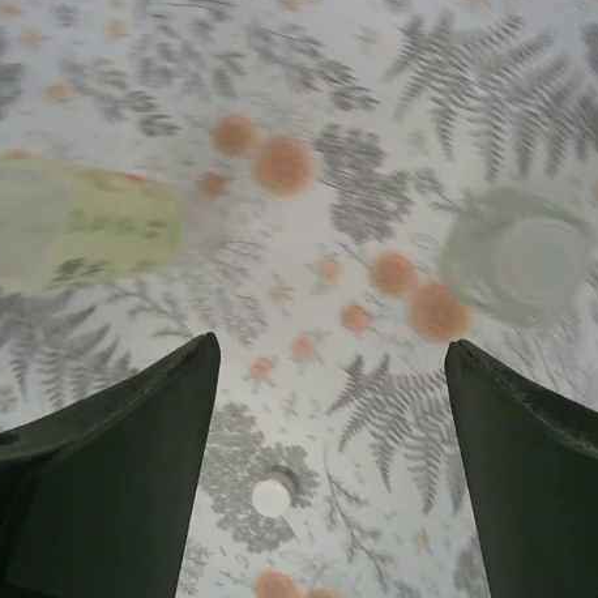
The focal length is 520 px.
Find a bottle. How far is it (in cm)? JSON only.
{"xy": [37, 225], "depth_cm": 19.5}
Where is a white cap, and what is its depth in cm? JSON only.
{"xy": [274, 492], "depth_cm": 36.2}
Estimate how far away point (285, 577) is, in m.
0.376
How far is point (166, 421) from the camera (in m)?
0.106
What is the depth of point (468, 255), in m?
0.340
